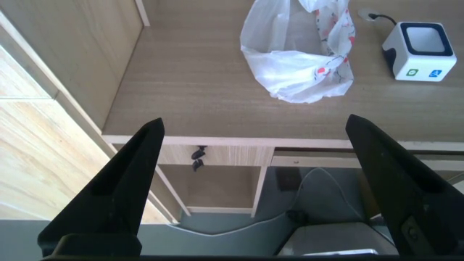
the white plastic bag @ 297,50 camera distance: 54.7 cm
